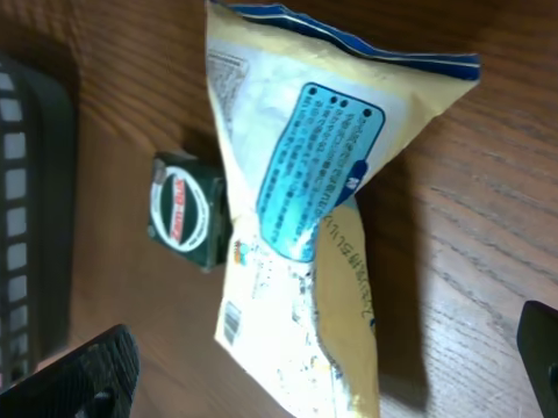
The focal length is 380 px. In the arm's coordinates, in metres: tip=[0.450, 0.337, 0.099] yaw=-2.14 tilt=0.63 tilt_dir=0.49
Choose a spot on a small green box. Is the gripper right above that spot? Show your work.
Small green box: at (190, 226)
Going straight down, the gripper lands at: (432, 255)
Gap right in the image ≈ -0.148 m
Gap up in the image ≈ 0.003 m
Image right, in the arm's axes = (cos(yaw), sin(yaw)) = (cos(-2.14), sin(-2.14)) = (-0.539, -0.842)
Image up, in the arm's axes = (-sin(yaw), cos(yaw)) = (0.842, -0.539)
Move = gap right × image right + gap up × image up = -0.148 × (-0.539, -0.842) + 0.003 × (0.842, -0.539) = (0.082, 0.123) m
Goal = tip + move = (0.450, 0.337) + (0.082, 0.123) = (0.532, 0.460) m
Length of the move = √(0.082² + 0.123²) = 0.148 m
Lined up (within 0.02 m)? 0.148 ≥ 0.02, so no
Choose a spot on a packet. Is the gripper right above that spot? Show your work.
Packet: at (326, 100)
Going straight down, the gripper lands at: (432, 255)
Gap right in the image ≈ -0.019 m
Gap up in the image ≈ 0.066 m
Image right, in the arm's axes = (cos(yaw), sin(yaw)) = (cos(-2.14), sin(-2.14)) = (-0.539, -0.842)
Image up, in the arm's axes = (-sin(yaw), cos(yaw)) = (0.842, -0.539)
Move = gap right × image right + gap up × image up = -0.019 × (-0.539, -0.842) + 0.066 × (0.842, -0.539) = (0.066, -0.020) m
Goal = tip + move = (0.450, 0.337) + (0.066, -0.020) = (0.516, 0.317) m
Length of the move = √(0.066² + (-0.020)²) = 0.069 m
Lined up (within 0.02 m)? 0.069 ≥ 0.02, so no
